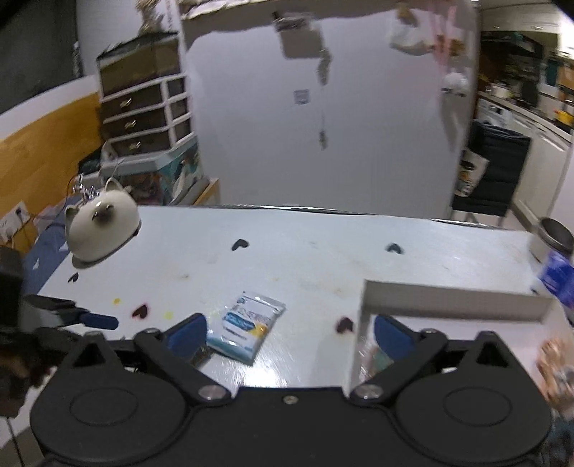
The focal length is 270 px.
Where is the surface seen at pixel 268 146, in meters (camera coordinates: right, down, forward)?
(-0.102, -0.437, 1.070)

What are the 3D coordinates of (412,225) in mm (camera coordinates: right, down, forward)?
(228, -47, 471)

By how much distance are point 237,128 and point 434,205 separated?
37.17 inches

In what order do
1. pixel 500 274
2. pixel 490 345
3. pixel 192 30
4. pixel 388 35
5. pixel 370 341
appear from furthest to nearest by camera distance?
pixel 192 30, pixel 388 35, pixel 500 274, pixel 370 341, pixel 490 345

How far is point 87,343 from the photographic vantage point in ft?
0.215

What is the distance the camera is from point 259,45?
0.786 metres

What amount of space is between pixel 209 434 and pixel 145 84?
1066 millimetres

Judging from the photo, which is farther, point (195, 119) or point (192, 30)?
point (195, 119)

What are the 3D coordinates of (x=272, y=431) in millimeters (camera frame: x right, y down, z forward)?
(-4, 36, 44)

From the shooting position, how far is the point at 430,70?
0.724 meters

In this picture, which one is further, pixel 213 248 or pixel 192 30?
pixel 192 30

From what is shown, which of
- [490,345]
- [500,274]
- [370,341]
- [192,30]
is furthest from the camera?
[192,30]

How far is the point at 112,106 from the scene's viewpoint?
0.772 meters

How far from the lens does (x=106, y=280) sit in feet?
1.303

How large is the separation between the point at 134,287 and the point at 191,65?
0.965 meters

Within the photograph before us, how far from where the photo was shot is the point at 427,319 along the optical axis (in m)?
0.312

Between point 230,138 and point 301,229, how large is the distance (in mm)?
796

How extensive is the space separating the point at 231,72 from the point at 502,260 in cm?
107.7

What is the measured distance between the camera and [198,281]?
394 millimetres

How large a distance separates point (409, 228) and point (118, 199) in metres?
0.574

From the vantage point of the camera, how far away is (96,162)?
92.3cm

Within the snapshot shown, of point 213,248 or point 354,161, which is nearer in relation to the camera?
point 213,248

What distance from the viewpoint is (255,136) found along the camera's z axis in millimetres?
1049
